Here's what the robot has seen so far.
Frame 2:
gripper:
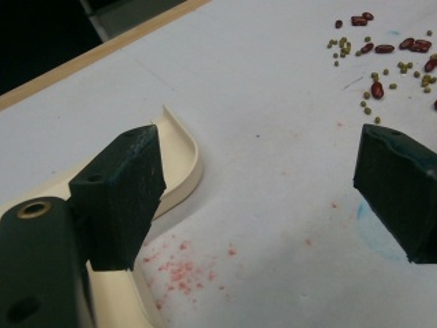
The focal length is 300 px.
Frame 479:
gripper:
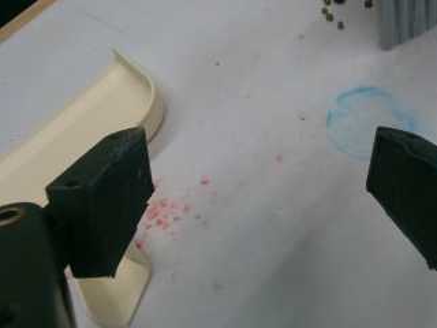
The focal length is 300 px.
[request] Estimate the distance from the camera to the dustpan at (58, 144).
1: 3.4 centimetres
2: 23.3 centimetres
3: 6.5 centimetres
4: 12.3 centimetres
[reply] 2
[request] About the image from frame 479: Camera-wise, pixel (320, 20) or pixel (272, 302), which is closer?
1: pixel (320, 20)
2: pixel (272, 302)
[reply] 2
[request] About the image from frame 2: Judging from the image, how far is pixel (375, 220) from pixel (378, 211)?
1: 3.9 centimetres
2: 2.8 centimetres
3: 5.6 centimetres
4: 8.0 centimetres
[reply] 4
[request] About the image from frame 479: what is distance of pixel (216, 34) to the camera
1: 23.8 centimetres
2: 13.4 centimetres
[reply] 1
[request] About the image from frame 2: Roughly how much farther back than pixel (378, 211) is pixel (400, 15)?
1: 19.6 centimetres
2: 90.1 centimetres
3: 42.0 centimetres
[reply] 1
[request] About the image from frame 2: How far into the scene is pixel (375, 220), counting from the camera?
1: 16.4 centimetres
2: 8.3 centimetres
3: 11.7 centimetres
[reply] 1
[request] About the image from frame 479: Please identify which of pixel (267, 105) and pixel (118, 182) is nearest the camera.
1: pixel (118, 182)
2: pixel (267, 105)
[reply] 1
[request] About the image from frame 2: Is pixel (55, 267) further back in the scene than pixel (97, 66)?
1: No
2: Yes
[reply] 1
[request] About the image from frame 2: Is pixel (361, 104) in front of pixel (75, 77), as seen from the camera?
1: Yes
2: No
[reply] 1
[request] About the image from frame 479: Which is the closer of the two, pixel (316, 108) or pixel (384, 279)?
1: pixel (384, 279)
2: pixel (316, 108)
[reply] 1
